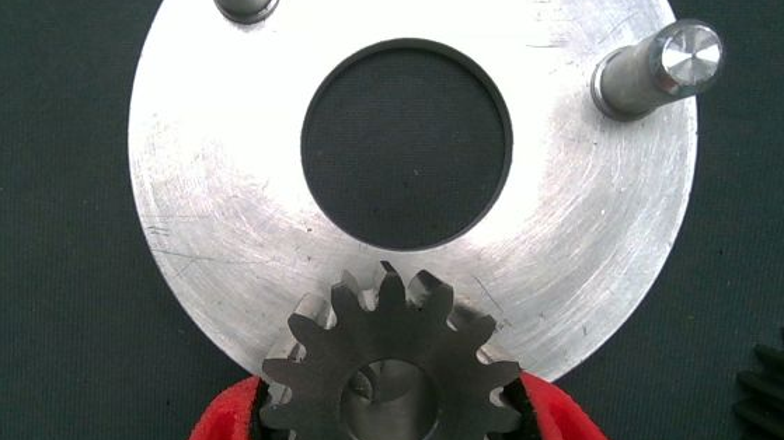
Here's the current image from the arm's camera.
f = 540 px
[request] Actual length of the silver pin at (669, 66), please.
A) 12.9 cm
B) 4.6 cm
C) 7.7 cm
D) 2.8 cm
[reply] D)
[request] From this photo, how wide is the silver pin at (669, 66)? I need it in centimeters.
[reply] 1.4 cm
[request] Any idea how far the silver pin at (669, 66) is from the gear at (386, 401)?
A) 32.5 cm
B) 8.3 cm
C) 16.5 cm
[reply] B)
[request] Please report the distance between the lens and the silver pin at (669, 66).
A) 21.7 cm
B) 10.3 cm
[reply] B)
